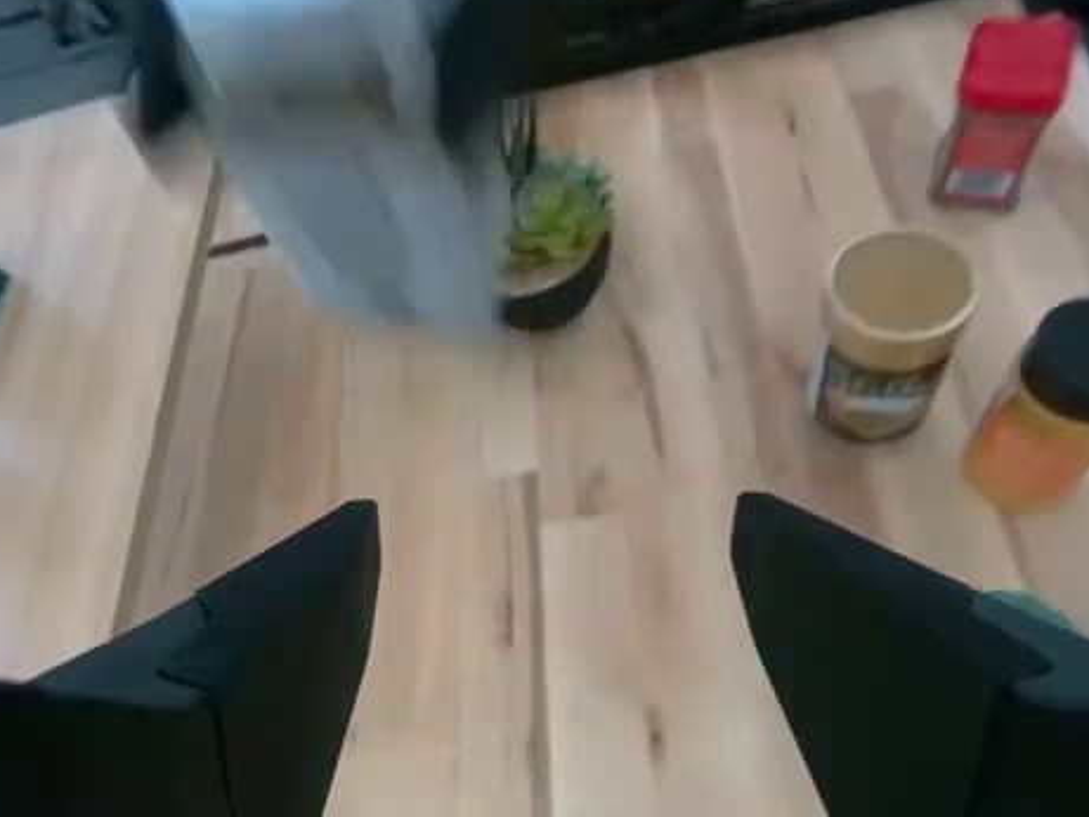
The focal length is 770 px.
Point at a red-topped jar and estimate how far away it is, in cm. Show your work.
Location: (1019, 60)
Opposite edges: (961, 98), (1047, 122)
Apparent size = √((1047 − 961)² + (122 − 98)²) = 89 px
Actual size ≈ 4.3 cm
Depth = focal length × actual size / apparent size = 770 × 4.3 / 89 = 37.2 cm
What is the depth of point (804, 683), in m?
0.088
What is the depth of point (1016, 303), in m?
0.412
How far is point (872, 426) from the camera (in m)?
0.362
